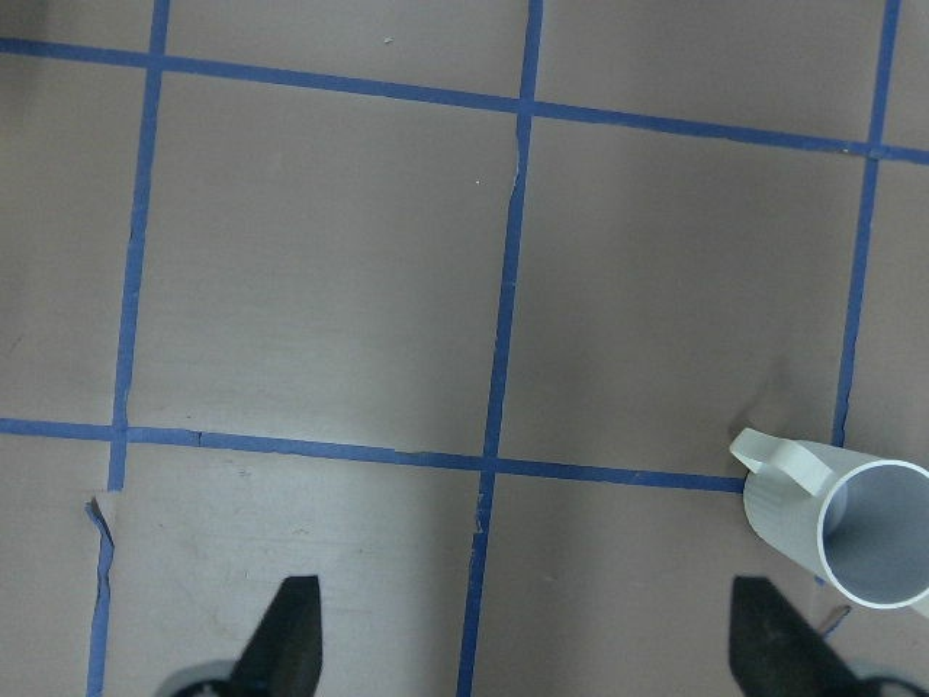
Taken left-right from the claw, the cup is located ten inches right.
The approach depth from the fingertips to the cup is about twelve inches.
